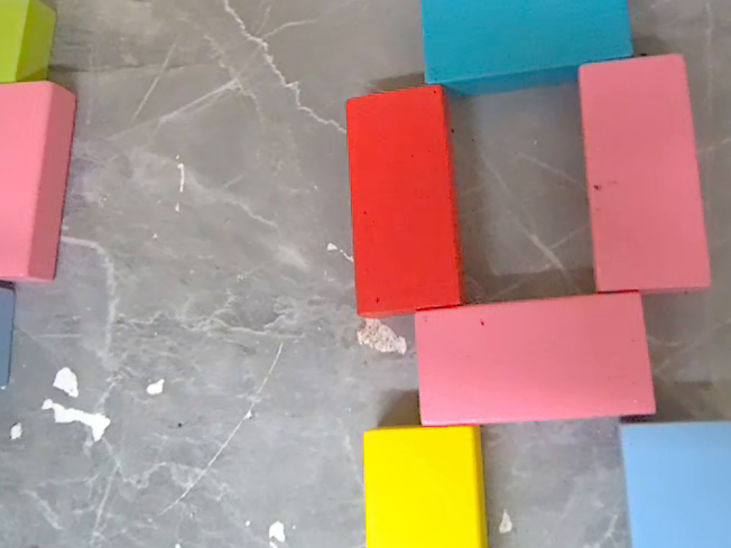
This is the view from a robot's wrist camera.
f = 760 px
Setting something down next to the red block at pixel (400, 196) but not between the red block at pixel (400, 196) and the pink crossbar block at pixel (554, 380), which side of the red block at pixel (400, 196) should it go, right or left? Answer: left
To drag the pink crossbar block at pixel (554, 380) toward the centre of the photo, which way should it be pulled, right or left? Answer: left
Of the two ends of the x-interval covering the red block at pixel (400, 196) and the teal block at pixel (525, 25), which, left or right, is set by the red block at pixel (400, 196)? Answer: left
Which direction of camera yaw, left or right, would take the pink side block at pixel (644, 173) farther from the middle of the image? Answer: left
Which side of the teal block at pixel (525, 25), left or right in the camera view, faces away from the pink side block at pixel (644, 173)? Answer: left
